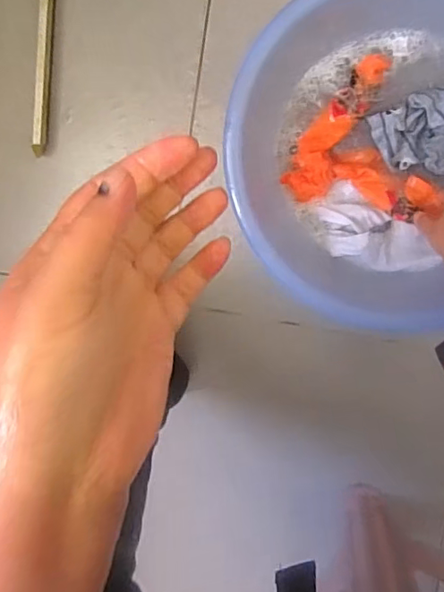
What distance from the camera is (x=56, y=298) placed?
18.5cm

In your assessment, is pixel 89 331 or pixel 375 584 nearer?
pixel 89 331

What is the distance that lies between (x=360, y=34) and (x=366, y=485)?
56.0cm

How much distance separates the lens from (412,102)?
556 millimetres

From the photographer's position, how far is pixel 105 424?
202 mm

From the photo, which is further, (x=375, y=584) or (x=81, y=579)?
(x=375, y=584)

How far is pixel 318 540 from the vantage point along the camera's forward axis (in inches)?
28.15

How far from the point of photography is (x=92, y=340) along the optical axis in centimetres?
19.6

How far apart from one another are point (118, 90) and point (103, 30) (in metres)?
0.072

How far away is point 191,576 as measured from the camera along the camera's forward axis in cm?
67.1

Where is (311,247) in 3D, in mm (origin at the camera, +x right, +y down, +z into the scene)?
(107, -58, 617)

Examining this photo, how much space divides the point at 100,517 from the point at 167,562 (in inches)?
19.82

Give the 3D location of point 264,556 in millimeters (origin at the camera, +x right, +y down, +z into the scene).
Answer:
(56, 313, 705)

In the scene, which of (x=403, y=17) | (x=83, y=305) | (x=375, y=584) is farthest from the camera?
(x=375, y=584)

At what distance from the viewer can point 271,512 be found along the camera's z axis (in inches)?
28.26

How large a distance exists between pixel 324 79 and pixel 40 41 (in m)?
0.335

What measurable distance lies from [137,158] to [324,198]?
0.409m

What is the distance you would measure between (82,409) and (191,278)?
89 millimetres

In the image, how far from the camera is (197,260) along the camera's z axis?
0.262 m

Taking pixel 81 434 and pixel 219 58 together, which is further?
pixel 219 58

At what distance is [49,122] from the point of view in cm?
65.4

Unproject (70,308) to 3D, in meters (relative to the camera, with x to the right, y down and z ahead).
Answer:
(-0.050, 0.003, 0.187)

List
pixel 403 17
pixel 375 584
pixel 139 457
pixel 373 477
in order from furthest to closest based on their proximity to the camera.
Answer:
pixel 373 477
pixel 375 584
pixel 403 17
pixel 139 457
